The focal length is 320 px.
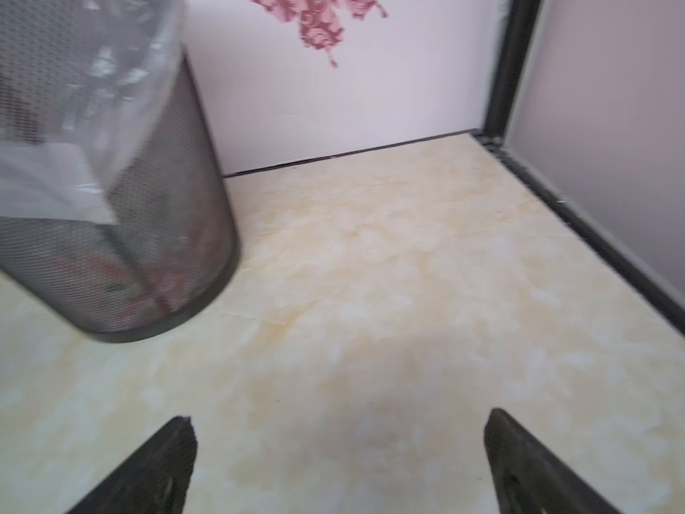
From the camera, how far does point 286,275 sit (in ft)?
1.132

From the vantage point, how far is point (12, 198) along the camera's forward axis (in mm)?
179

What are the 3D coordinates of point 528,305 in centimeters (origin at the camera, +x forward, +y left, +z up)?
(29.6, -17.2, -4.1)

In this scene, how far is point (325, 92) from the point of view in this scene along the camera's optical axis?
48.5 cm

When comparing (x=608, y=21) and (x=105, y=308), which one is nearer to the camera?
(x=105, y=308)

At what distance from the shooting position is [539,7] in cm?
42.9

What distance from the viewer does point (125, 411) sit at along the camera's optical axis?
25.8 cm

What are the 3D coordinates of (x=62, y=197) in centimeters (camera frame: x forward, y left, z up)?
(18.0, 16.2, 3.2)

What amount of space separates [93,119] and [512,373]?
33.3cm

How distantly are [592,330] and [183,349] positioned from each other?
1.183 ft

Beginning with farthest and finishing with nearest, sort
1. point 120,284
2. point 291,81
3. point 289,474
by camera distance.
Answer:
1. point 291,81
2. point 120,284
3. point 289,474

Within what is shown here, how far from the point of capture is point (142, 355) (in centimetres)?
29.1

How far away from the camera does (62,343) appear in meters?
0.307

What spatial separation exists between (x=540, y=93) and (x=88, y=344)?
641 mm

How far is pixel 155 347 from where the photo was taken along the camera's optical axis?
0.297 m

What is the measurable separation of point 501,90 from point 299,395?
52.1 cm

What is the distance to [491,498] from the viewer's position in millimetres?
204

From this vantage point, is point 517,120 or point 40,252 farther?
point 517,120

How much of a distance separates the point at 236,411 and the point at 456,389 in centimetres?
17.4

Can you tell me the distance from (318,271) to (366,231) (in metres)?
0.078

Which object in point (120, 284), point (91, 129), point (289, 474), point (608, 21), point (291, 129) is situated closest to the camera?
point (91, 129)

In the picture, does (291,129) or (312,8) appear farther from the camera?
(291,129)

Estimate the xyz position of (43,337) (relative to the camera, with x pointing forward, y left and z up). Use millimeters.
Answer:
(312, 296, -74)
